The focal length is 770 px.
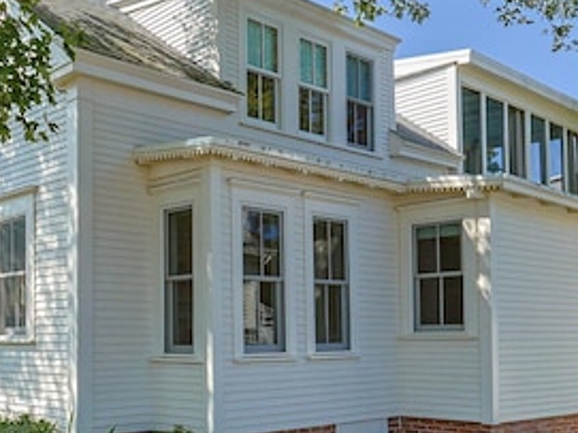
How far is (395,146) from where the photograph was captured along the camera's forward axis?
43.8ft

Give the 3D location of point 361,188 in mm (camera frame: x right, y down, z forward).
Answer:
(960, -365, 11084)

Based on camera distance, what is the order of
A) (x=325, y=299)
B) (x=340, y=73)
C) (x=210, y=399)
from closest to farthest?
(x=210, y=399), (x=325, y=299), (x=340, y=73)

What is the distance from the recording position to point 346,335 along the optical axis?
10790 mm

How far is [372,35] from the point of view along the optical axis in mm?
13017

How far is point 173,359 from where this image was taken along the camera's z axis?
916 centimetres

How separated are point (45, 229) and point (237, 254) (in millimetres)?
2457

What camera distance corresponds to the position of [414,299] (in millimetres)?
11661

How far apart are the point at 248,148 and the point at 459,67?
636 cm

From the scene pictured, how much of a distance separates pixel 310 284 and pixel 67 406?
11.5 feet

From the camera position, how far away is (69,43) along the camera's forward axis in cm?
555

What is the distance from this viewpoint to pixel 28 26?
5.56 metres

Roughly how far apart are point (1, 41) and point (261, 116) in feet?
22.3

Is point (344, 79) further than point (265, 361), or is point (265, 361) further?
point (344, 79)

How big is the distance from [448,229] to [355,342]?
2.13m

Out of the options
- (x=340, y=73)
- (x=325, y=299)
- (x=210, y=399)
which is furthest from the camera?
(x=340, y=73)

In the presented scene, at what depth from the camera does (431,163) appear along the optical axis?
557 inches

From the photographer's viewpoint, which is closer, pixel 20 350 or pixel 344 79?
pixel 20 350

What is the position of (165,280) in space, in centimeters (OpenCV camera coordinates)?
(-154, 80, 948)

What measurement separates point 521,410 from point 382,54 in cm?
601

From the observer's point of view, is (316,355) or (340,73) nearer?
(316,355)

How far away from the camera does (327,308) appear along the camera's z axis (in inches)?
419

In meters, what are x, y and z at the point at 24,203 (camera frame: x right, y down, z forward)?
(-3.45, -0.18, 9.74)
